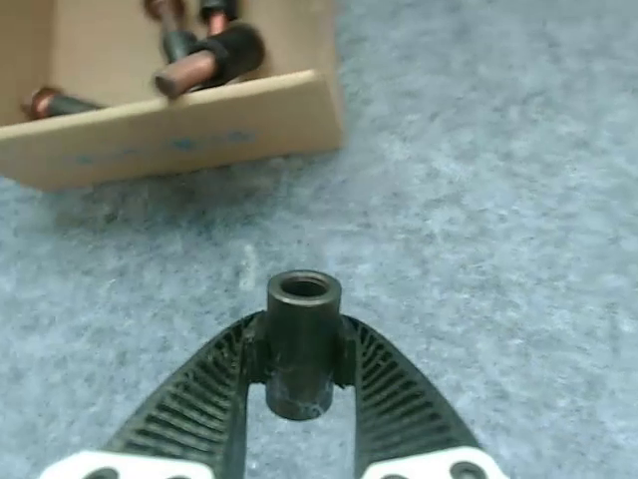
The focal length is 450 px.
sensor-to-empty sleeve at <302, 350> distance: 4.1 inches
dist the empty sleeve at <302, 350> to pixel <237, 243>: 3.8 inches
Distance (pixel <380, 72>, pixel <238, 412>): 6.3 inches
